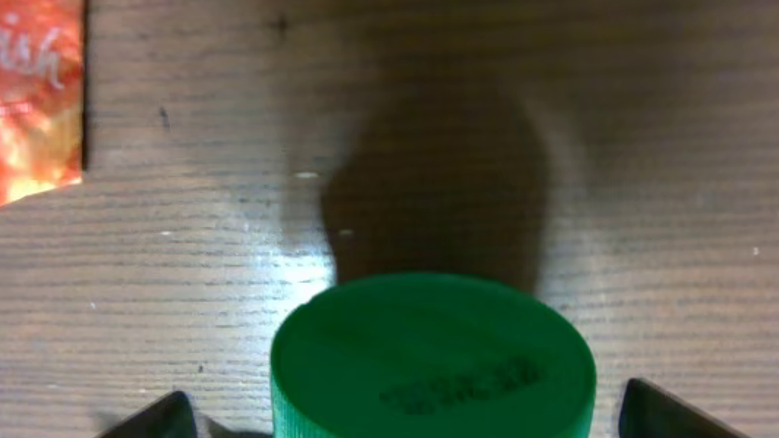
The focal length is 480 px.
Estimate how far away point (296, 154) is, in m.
0.121
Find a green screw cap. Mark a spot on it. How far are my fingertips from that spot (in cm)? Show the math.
Where the fingertips would meet: at (397, 428), depth ~ 9.5 cm
Green screw cap: at (434, 371), depth ~ 8.9 cm
Forward = object depth - fingertip depth = 8.9 - 9.5 = -0.6 cm
Right of the fingertips ~ 0.7 cm
Down from the fingertips ~ -1.3 cm
Total distance = sqrt(forward**2 + right**2 + down**2) = sqrt((-0.6)**2 + 0.7**2 + (-1.3)**2) = 1.6 cm
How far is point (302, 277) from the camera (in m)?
0.134
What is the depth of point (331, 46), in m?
0.110
